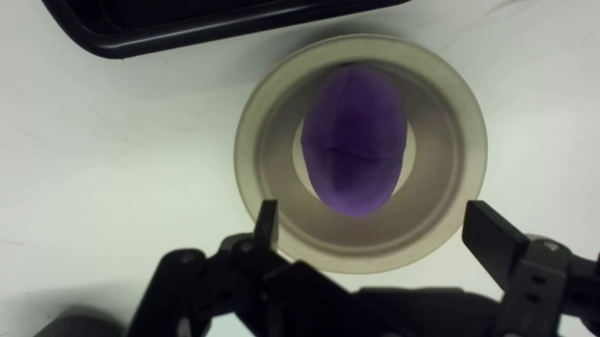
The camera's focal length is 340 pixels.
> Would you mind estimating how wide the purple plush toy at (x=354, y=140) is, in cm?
5.8
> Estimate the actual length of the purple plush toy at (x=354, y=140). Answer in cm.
8.5
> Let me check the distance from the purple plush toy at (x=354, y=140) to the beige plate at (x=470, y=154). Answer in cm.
8.8
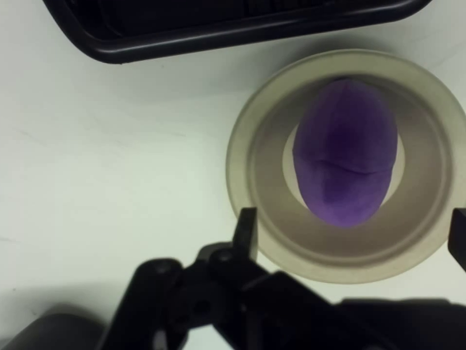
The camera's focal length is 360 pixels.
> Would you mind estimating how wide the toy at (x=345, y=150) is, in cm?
5.8
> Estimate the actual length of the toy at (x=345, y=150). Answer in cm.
8.3
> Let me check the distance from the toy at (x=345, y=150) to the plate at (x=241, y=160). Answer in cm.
8.1
